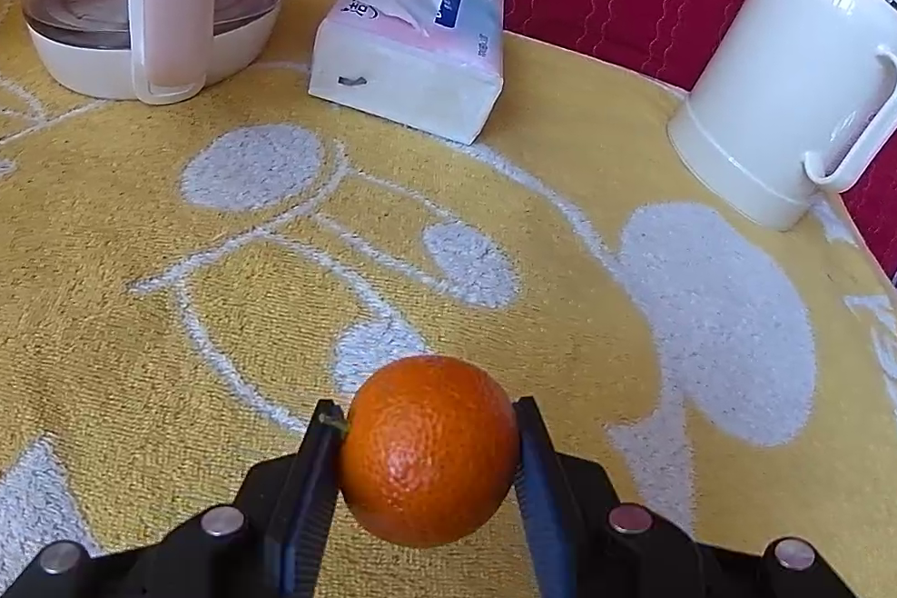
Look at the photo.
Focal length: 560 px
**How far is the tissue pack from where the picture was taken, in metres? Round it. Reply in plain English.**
Seen from the camera, the tissue pack lies at a depth of 0.24 metres.

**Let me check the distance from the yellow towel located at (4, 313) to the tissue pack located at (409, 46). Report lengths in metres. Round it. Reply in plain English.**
Measured point to point, the yellow towel located at (4, 313) and the tissue pack located at (409, 46) are 0.20 metres apart.

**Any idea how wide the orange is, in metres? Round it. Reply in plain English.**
From the image, the width of the orange is estimated at 0.03 metres.

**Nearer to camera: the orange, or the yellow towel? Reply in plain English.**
Of the orange and the yellow towel, the shallower in depth is the orange.

